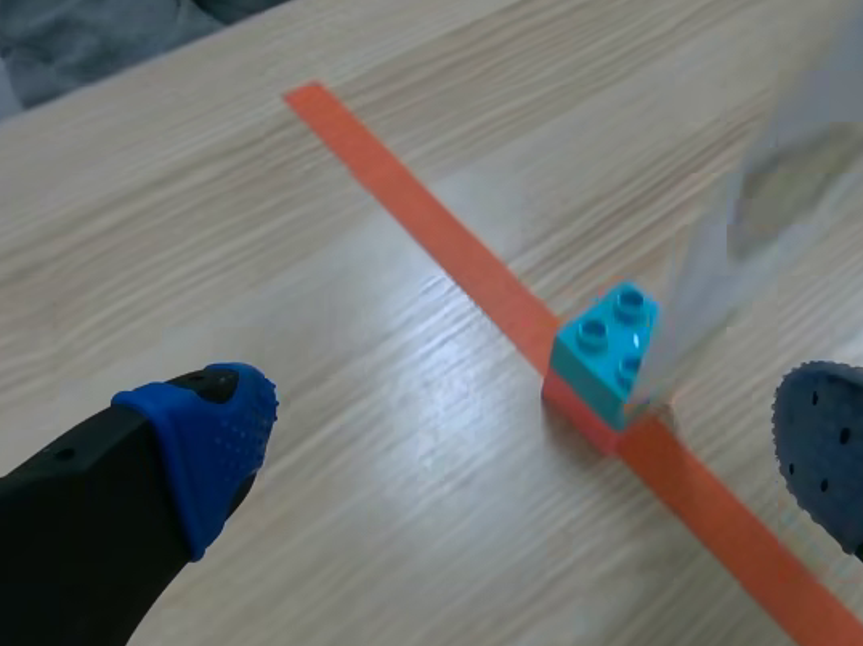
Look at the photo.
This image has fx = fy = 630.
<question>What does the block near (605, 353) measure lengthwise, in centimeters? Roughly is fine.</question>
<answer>4 cm.</answer>
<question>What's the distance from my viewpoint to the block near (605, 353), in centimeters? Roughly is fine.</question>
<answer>19 cm.</answer>
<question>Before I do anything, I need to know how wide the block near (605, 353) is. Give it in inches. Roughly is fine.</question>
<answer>1 in.</answer>
